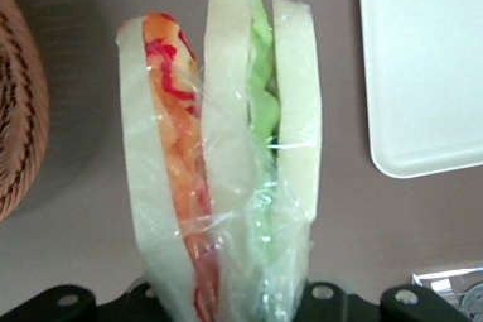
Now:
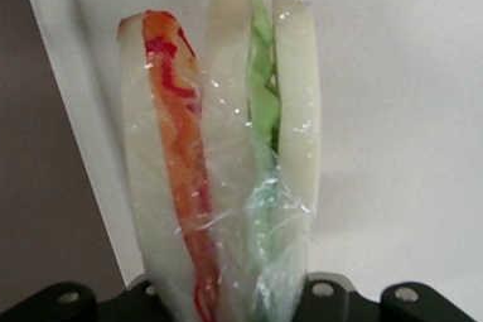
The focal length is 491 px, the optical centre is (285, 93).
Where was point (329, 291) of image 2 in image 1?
on the gripper
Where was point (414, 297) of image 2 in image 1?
on the gripper
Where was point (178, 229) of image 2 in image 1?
moved
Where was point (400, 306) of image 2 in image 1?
on the gripper
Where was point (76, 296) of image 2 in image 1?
on the gripper
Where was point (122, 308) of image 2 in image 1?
on the gripper
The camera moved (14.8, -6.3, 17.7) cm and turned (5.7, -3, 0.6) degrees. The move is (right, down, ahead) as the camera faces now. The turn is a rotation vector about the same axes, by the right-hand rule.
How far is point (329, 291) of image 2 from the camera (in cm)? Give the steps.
In image 1: it moves with the camera, so can't triangulate
Depth ≈ 11.6 cm
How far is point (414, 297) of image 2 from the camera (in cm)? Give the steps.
In image 1: it moves with the camera, so can't triangulate
Depth ≈ 11.2 cm
